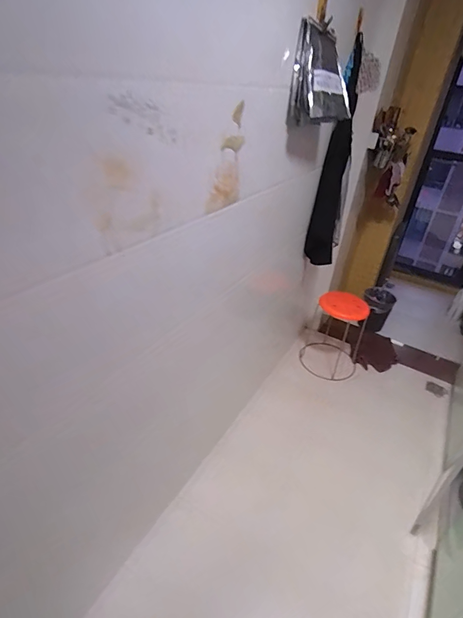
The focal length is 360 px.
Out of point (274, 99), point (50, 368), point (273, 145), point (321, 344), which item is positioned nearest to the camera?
point (50, 368)

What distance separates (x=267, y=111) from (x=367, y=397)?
5.179 ft

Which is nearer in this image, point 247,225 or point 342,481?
point 247,225

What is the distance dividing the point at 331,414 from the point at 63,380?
61.75 inches

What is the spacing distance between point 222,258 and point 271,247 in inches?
16.63

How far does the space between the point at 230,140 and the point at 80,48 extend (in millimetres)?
527

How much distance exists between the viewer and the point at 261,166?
3.764 ft

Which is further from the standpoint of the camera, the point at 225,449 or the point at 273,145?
the point at 225,449

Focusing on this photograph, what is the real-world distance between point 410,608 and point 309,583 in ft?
1.089

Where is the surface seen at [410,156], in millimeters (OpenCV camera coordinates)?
(1096, -935, 2225)

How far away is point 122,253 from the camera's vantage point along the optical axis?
73.4 cm

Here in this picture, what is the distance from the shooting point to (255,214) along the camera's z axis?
1214 mm

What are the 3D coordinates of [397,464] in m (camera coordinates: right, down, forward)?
(0.794, 0.742, 1.737)

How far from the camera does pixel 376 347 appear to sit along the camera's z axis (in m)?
2.222

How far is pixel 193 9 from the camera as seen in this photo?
0.644 meters

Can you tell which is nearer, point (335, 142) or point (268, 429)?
point (335, 142)

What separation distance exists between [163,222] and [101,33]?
388 mm

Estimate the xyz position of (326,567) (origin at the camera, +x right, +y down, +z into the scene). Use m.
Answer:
(0.359, 0.978, 1.374)

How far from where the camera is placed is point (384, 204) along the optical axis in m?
2.295

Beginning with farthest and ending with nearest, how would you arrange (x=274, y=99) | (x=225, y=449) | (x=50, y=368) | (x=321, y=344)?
(x=321, y=344) > (x=225, y=449) > (x=274, y=99) > (x=50, y=368)

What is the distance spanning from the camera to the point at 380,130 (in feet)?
6.037

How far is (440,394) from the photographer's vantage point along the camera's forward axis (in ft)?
6.659

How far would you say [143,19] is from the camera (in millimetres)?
528
